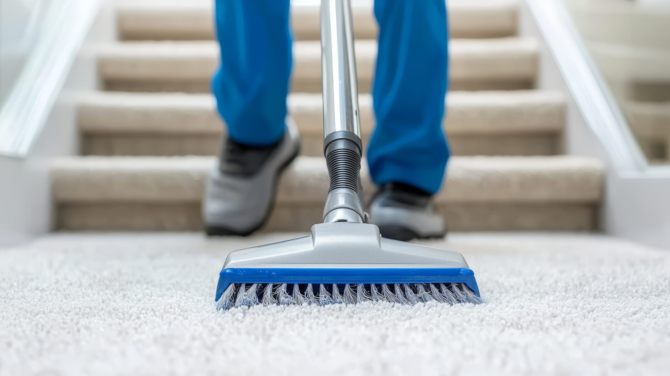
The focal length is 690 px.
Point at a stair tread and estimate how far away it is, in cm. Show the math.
Pixel: (316, 179)
Opposite edges: (55, 179), (602, 179)
Span in the image = 602 - 55 = 547 px
Actual span: about 92.2 cm
Distance from the camera = focal length * actual span / span in the image = 690 * 92.2 / 547 = 116.3 cm
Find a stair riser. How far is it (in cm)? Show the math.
Pixel: (315, 215)
Opposite edges: (57, 215), (592, 215)
Span in the image = 592 - 57 = 535 px
Actual span: about 92.1 cm
Distance from the camera = focal length * actual span / span in the image = 690 * 92.1 / 535 = 118.8 cm
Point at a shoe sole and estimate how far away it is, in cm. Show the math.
Pixel: (267, 213)
Opposite edges: (224, 236), (300, 145)
Span in the image = sqrt((300 - 224)^2 + (236 - 145)^2) = 119 px
Actual span: about 18.6 cm
Distance from the camera = focal length * actual span / span in the image = 690 * 18.6 / 119 = 107.8 cm
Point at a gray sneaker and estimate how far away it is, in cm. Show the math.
Pixel: (246, 185)
Opposite edges: (207, 234), (292, 119)
Span in the image = sqrt((292 - 207)^2 + (234 - 119)^2) = 143 px
Actual span: about 22.5 cm
Distance from the camera = focal length * actual span / span in the image = 690 * 22.5 / 143 = 108.6 cm
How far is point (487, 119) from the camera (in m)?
1.30
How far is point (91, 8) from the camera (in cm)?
146.1
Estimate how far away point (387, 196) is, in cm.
100.6
